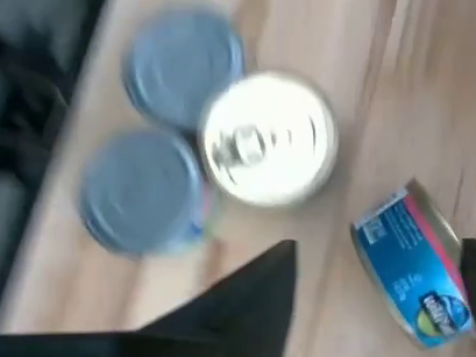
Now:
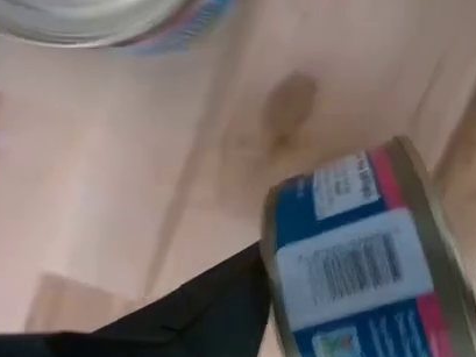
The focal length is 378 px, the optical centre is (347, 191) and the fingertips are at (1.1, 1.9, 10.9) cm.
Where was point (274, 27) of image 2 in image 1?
[362, 179]
